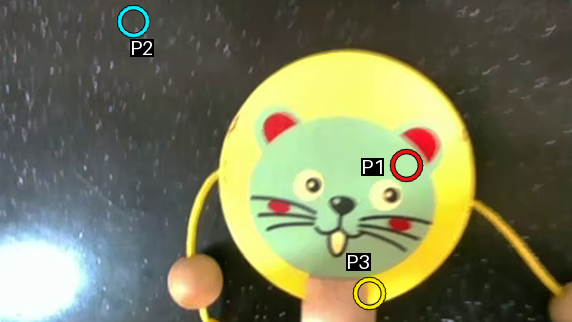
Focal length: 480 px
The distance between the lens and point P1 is 86 millimetres.
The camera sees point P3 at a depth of 88 millimetres.
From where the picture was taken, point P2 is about 113 millimetres away.
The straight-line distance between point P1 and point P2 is 69 millimetres.
